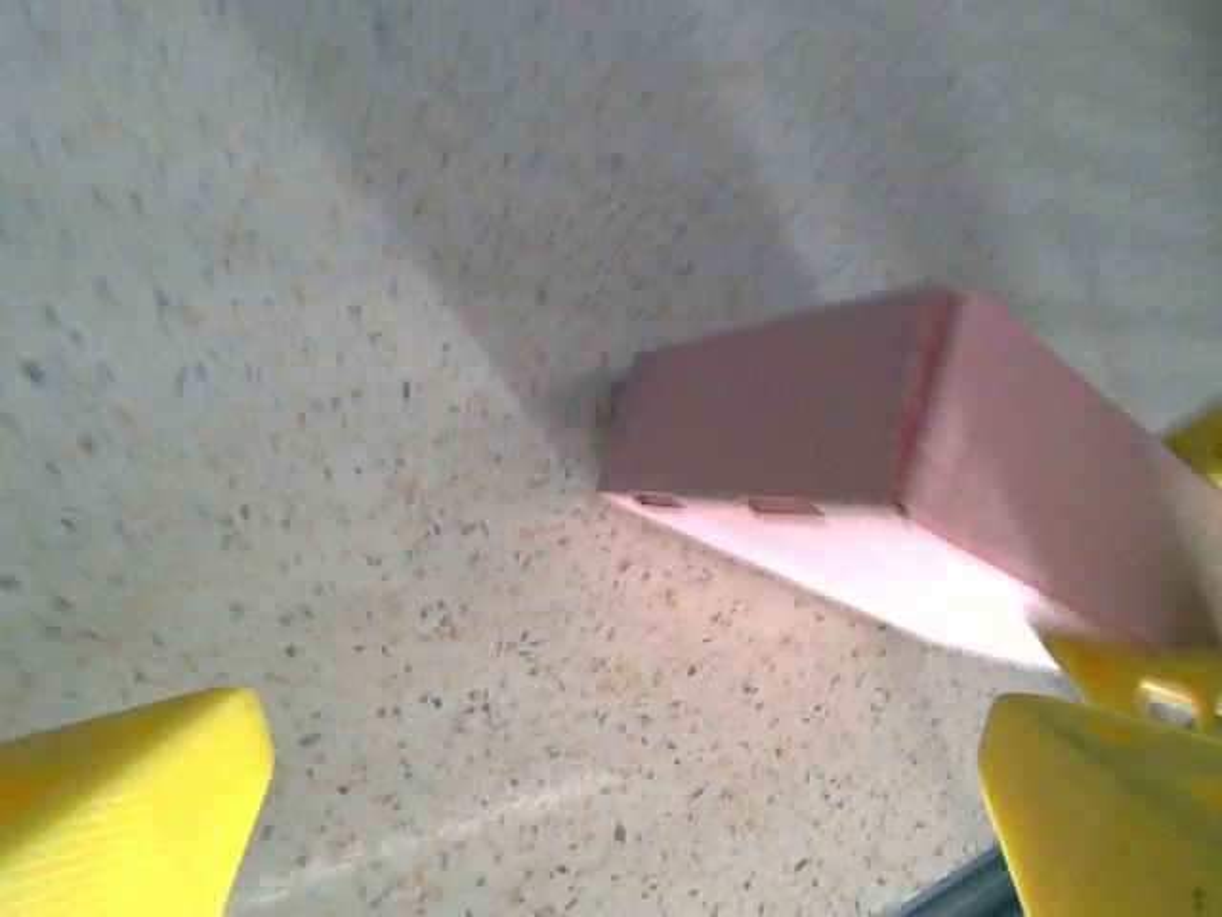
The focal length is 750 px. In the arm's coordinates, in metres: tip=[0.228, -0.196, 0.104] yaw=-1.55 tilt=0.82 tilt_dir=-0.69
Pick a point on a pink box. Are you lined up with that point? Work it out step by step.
Pink box: at (888, 449)
Spot straight below the gripper: (384, 644)
Gap right in the image ≈ 0.048 m
Gap up in the image ≈ 0.038 m
Image right, in the arm's axes = (cos(yaw), sin(yaw)) = (cos(-1.55), sin(-1.55)) = (0.021, -1.000)
Image up, in the arm's axes = (-sin(yaw), cos(yaw)) = (1.000, 0.021)
Move = gap right × image right + gap up × image up = 0.048 × (0.021, -1.000) + 0.038 × (1.000, 0.021) = (0.039, -0.047) m
New position = tip + move = (0.228, -0.196) + (0.039, -0.047) = (0.267, -0.243) m
Distance to move = √(0.039² + (-0.047)²) = 0.061 m
Lined up (within 0.02 m)? 0.061 ≥ 0.02, so no
